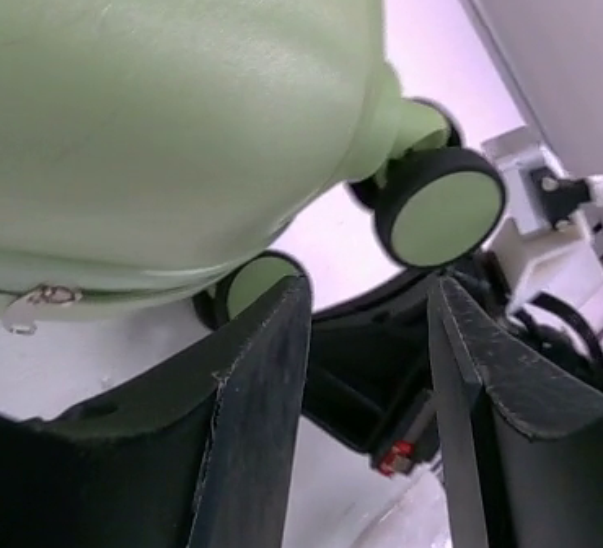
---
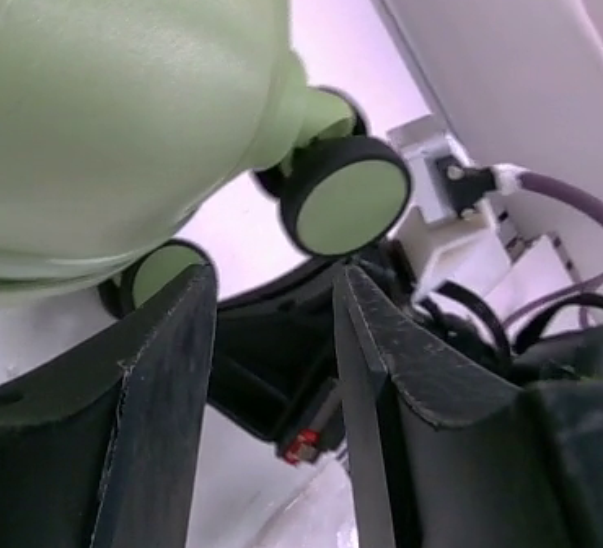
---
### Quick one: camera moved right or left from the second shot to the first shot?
left

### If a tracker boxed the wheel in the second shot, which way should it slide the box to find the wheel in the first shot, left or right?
right

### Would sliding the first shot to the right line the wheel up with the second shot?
no

